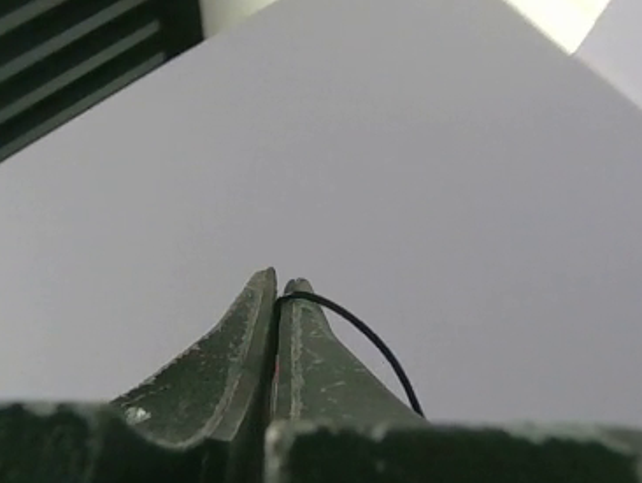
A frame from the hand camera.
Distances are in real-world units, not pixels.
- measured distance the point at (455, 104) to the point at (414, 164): 11.4 cm
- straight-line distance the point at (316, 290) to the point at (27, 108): 152.1 cm
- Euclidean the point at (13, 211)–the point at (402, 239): 44.7 cm
